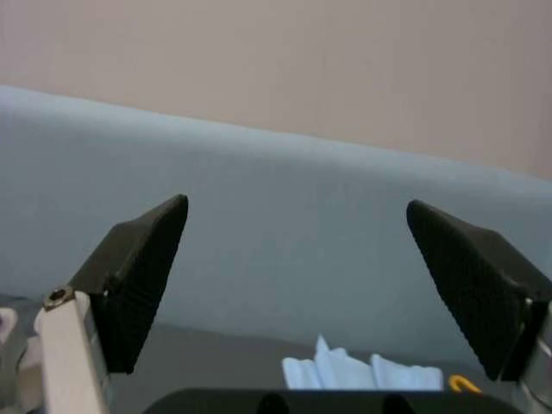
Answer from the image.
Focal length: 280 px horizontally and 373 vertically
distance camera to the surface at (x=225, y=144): 62.2 cm
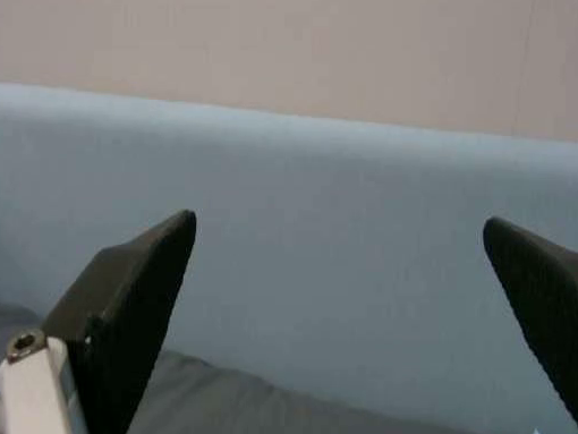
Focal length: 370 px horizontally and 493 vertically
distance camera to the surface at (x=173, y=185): 71.4 cm
